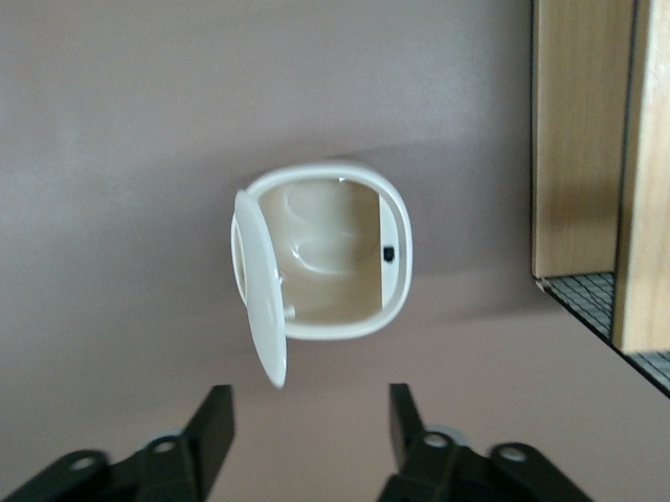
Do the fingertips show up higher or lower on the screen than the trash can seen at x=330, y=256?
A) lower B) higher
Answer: A
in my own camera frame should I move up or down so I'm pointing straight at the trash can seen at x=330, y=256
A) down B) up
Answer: B
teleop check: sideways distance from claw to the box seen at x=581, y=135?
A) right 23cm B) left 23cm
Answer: A
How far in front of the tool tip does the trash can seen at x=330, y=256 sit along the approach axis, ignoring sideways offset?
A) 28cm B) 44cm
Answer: A
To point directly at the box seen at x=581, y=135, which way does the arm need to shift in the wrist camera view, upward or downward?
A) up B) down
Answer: A
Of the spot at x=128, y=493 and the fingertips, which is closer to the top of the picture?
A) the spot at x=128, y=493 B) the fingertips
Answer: B
